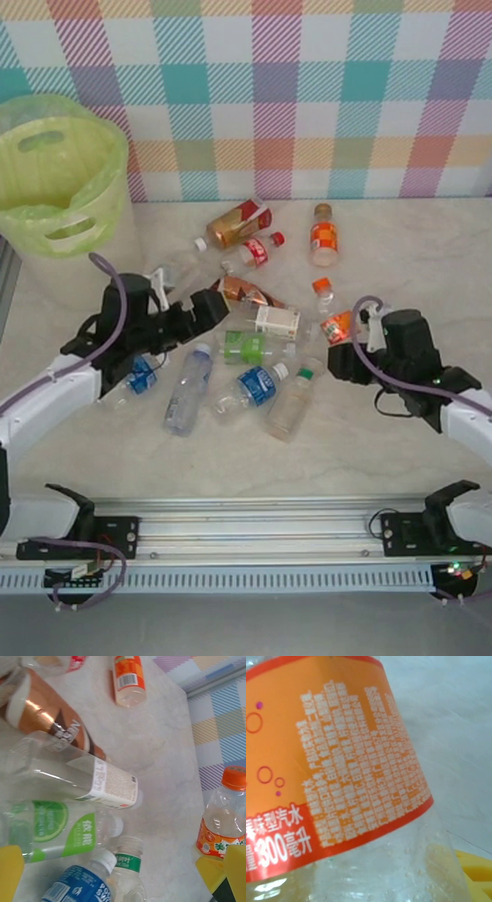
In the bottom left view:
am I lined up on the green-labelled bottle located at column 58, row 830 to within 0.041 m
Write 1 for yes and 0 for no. 0
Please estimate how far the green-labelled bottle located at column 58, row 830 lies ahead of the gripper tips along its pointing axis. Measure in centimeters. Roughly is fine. About 8 cm along the axis.
